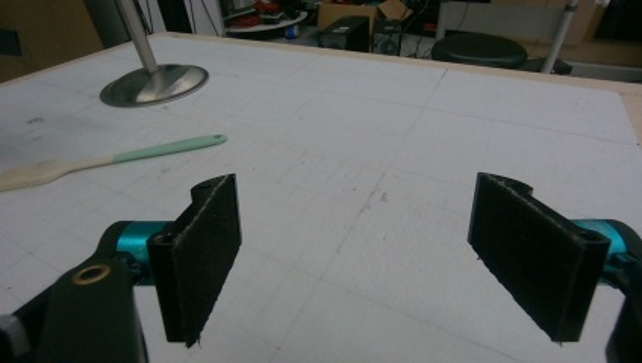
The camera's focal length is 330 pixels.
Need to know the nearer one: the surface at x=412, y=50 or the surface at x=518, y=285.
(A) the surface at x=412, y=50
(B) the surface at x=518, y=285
B
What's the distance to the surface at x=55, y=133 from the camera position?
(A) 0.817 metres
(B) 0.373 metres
B
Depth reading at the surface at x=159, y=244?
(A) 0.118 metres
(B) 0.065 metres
B
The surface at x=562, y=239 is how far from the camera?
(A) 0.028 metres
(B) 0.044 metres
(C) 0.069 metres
C
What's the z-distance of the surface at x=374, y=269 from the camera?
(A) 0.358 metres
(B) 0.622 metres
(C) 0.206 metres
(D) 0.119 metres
C
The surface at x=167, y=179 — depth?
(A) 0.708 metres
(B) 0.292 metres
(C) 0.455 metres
B
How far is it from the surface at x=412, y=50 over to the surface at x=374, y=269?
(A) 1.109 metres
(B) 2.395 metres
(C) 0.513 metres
B
